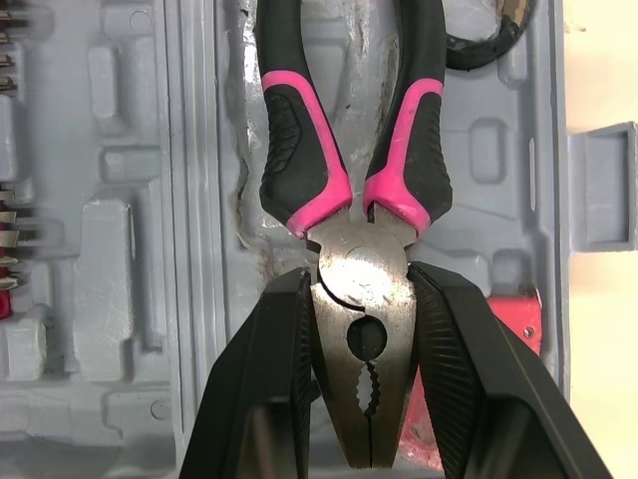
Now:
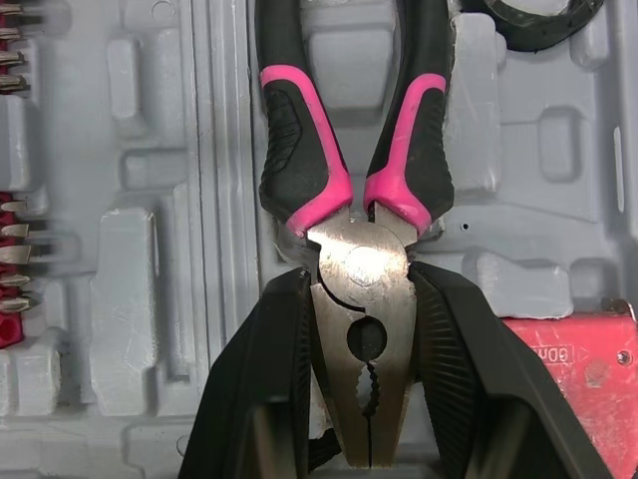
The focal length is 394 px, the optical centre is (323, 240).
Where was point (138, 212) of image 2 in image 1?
[116, 203]
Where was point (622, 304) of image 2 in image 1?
[532, 289]
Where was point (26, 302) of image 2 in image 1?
[14, 281]
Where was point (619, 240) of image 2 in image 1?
[532, 235]
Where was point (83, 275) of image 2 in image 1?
[66, 258]
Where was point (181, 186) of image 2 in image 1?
[155, 180]
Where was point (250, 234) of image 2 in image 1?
[216, 223]
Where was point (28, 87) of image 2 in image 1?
[15, 87]
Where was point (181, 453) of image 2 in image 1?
[154, 414]
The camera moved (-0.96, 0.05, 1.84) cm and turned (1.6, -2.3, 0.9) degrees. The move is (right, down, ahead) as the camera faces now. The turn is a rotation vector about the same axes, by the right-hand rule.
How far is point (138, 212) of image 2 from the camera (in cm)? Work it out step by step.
Same point in image 1: (116, 203)
Lens distortion: small
Without the rotation = (116, 203) rotated by (-1.6, 2.3, -0.9) degrees = (136, 218)
Disparity in y = 218 - 212 = 6 px, too small to triangulate
Depth ≈ 11.7 cm
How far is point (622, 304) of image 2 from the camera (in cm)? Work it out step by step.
Same point in image 1: (532, 289)
Lens distortion: small
Without the rotation = (532, 289) rotated by (-1.6, 2.3, -0.9) degrees = (554, 298)
Disparity in x = 554 - 622 = -68 px
Pixels from centre = 554 - 323 = 231 px
Depth = (focal length · move right - pixels from centre · move ahead) / disparity = (394 · (-0.96) - 231 · 1.84) / (-68) = (-378.24 - 425.04) / (-68) = -803.28 / (-68) = 11.8 cm
